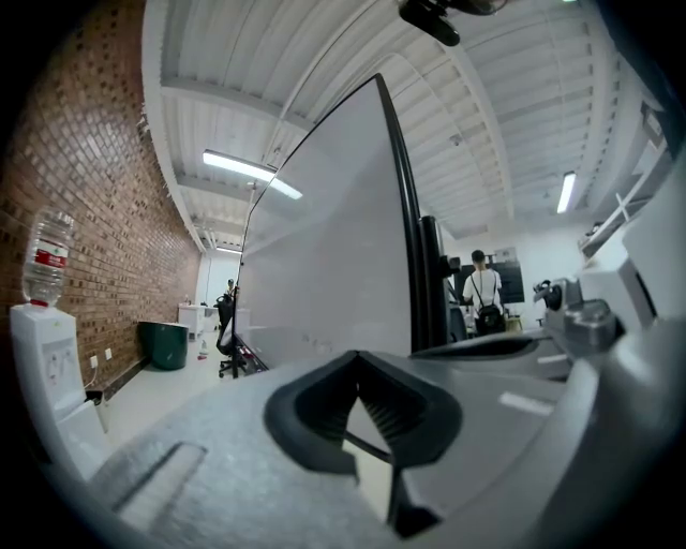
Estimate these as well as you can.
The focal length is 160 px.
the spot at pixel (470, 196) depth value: 6.8 ft.
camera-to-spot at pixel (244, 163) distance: 4.0 ft.
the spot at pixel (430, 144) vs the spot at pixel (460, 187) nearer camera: The spot at pixel (430, 144).
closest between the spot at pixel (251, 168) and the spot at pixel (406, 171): The spot at pixel (406, 171).
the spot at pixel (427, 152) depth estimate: 4.9 ft.
